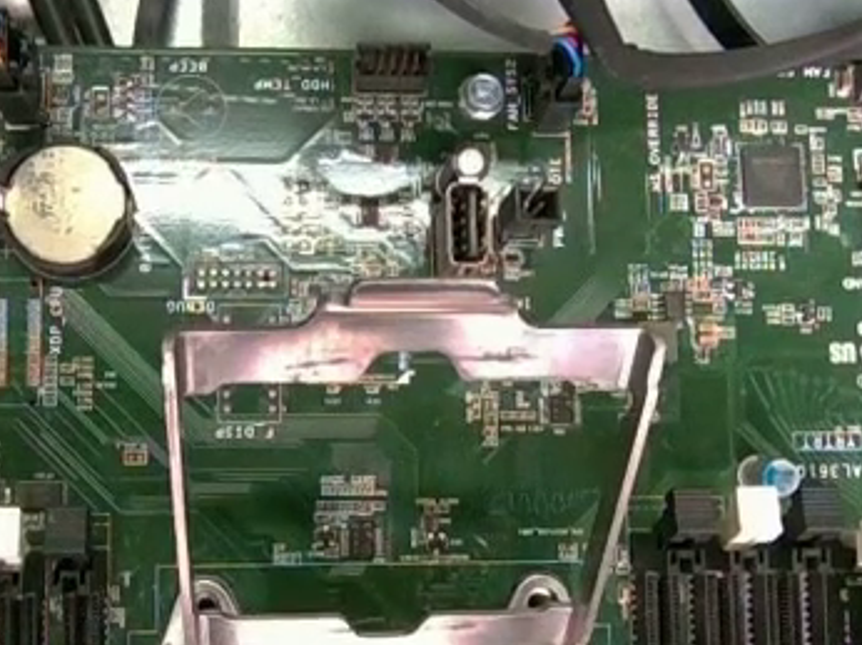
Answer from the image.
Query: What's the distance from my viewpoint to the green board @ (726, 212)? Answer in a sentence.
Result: The distance between the lens and the green board @ (726, 212) is 6.8 in.
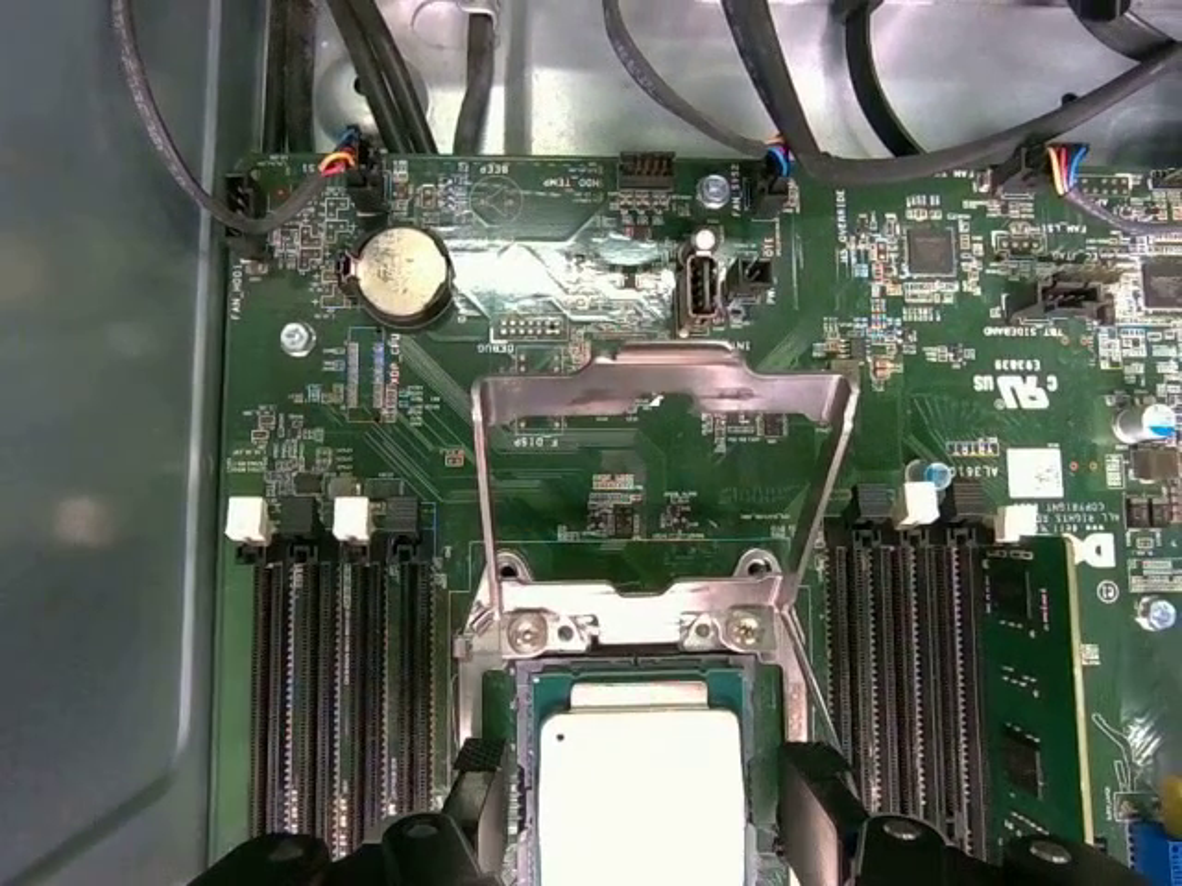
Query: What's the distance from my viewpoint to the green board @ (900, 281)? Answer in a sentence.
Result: The distance between the lens and the green board @ (900, 281) is 6.8 in.
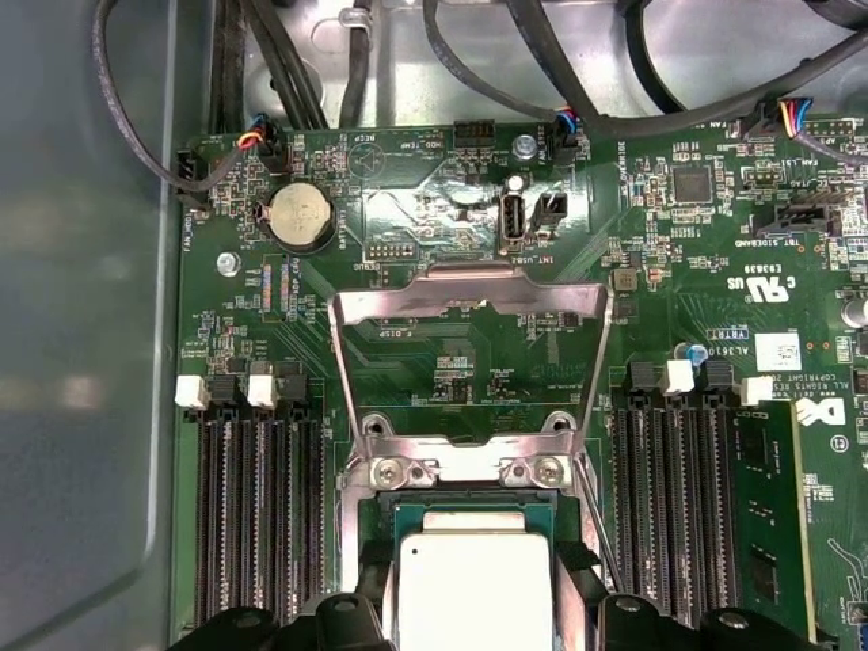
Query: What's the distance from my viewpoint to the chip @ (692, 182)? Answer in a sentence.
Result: The distance between the lens and the chip @ (692, 182) is 6.6 in.
